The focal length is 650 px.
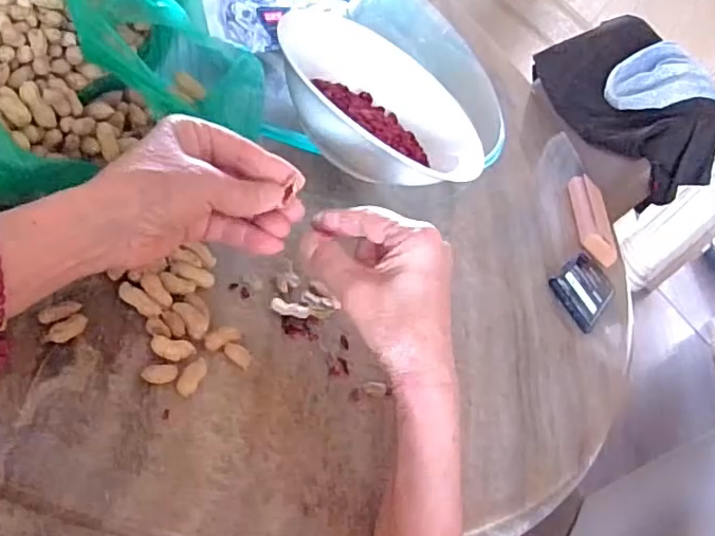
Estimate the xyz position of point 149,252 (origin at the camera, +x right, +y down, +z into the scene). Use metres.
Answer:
(-0.106, -0.008, 0.322)

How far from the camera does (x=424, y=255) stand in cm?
36.1

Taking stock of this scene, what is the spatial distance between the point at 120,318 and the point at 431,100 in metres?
0.372

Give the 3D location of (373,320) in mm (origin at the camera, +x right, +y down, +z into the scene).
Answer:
(9, 28, 359)

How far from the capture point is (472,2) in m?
2.493

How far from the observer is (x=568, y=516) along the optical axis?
3.317ft

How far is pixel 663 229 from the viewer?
9.227ft

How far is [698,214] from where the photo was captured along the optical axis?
2910mm

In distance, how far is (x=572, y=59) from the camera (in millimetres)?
1485

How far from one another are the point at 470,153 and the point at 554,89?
1.049 meters

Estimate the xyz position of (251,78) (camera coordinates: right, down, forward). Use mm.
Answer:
(-67, -129, 427)

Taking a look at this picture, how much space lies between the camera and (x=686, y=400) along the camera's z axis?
2.640m

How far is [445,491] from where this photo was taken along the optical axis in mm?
349

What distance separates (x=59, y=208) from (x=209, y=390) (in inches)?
5.55

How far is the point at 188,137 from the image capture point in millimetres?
334
